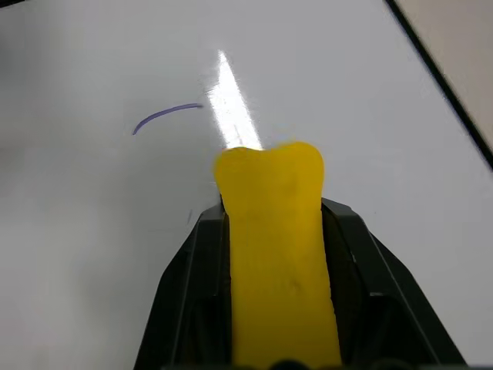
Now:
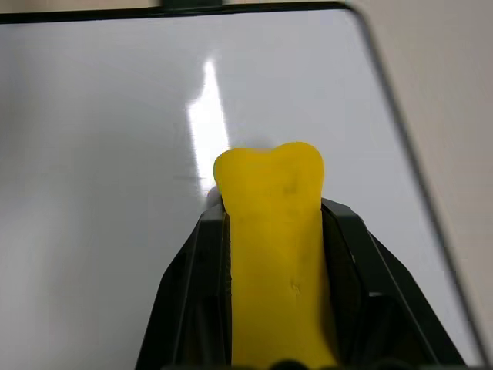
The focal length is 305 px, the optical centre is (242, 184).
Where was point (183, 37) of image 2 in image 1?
out of view
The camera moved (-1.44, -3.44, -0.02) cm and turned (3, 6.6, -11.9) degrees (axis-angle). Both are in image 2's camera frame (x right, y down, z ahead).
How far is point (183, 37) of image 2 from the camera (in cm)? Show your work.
Same point in image 1: out of view, so can't triangulate
Estimated depth ≈ 13.4 cm
